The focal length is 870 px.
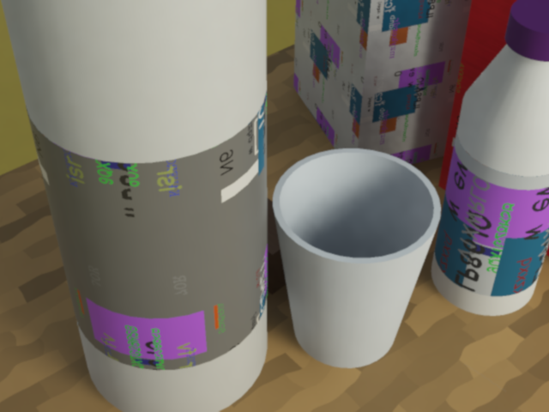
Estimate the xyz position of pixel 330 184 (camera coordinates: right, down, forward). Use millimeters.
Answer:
(27, -10, 413)

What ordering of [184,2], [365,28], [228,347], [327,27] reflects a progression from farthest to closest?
[327,27] > [365,28] > [228,347] > [184,2]

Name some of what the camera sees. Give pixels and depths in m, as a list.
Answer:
- bottle (511, 162): 0.376 m
- cup (358, 224): 0.428 m

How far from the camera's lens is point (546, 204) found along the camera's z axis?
0.395 metres

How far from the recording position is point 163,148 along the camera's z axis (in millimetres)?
289

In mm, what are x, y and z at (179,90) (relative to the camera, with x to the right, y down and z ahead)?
(-30, -36, 276)

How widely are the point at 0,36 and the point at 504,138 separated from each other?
1.983 metres

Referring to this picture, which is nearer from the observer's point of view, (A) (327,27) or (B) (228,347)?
(B) (228,347)

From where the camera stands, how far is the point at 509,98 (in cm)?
36.6

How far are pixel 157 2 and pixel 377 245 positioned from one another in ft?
0.697

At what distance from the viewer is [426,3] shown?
0.451 meters

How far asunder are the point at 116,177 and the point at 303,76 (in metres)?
0.285

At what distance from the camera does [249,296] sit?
368 millimetres

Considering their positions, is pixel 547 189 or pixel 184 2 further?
pixel 547 189

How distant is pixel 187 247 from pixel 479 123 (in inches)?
5.58

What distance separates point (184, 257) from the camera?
0.326m

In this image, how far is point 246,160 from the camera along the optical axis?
0.317m

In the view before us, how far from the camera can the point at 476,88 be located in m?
0.383
